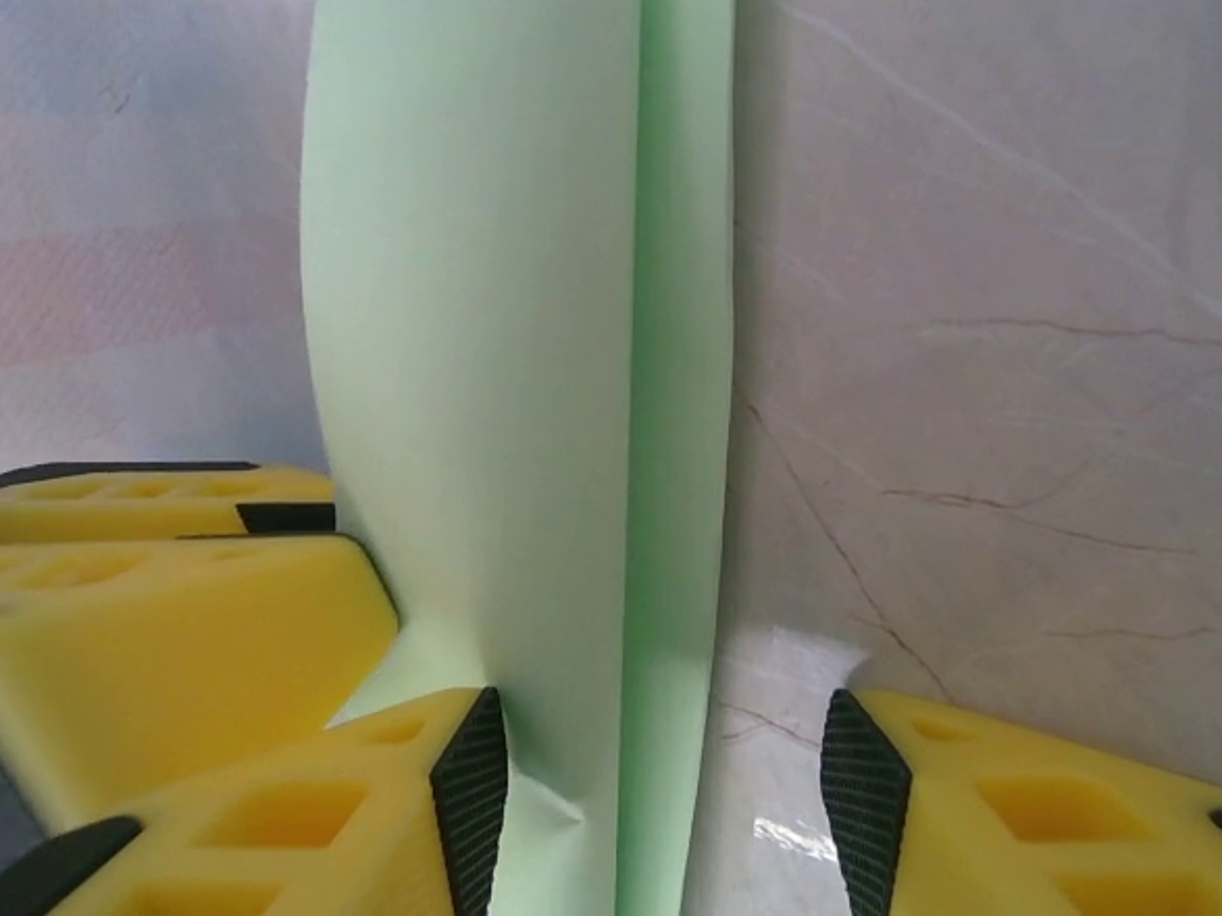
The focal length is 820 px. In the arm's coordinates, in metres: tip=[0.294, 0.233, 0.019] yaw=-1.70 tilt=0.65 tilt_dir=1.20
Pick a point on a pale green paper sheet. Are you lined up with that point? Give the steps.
Pale green paper sheet: pixel (473, 105)
Spot straight below the gripper: (717, 683)
Offset right in the picture ≈ -0.032 m
Offset up in the picture ≈ 0.068 m
Picture right, in the arm's axes = (cos(yaw), sin(yaw)) = (cos(-1.70), sin(-1.70)) = (-0.129, -0.992)
Picture up, in the arm's axes = (-sin(yaw), cos(yaw)) = (0.992, -0.129)
Move = offset right × picture right + offset up × picture up = -0.032 × (-0.129, -0.992) + 0.068 × (0.992, -0.129) = (0.072, 0.023) m
Target = tip + move = (0.294, 0.233) + (0.072, 0.023) = (0.366, 0.256) m
Length of the move = √(0.072² + 0.023²) = 0.076 m
Lined up (within 0.02 m)? 0.076 ≥ 0.02, so no
